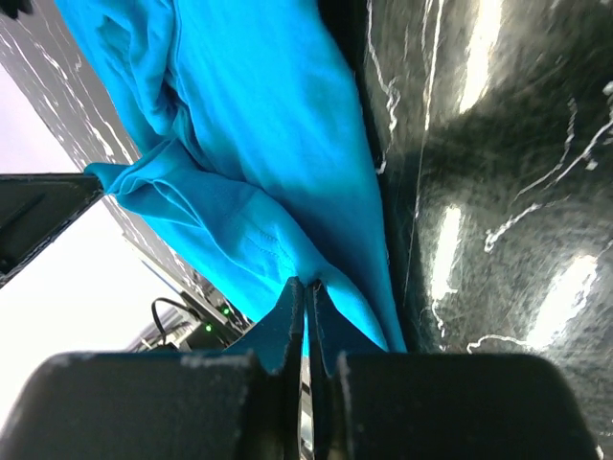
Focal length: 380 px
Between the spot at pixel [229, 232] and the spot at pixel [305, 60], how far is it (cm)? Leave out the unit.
8.9

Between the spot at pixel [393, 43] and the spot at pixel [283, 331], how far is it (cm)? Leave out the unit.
8.2

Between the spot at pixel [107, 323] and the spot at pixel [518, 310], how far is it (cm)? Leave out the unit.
91.1

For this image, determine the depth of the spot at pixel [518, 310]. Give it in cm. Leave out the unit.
13.6

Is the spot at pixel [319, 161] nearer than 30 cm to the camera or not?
yes

